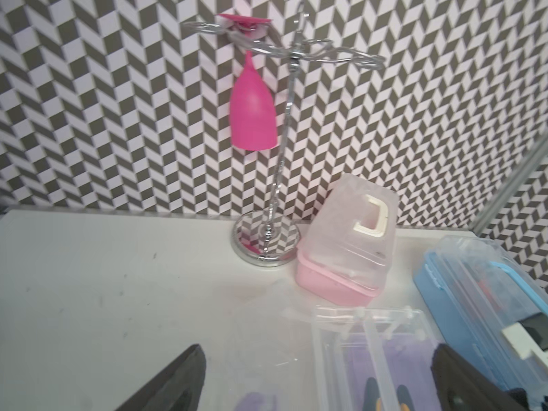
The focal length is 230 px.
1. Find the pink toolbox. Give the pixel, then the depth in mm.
(347, 249), 347 mm
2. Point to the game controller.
No game controller in view, so I can't say.
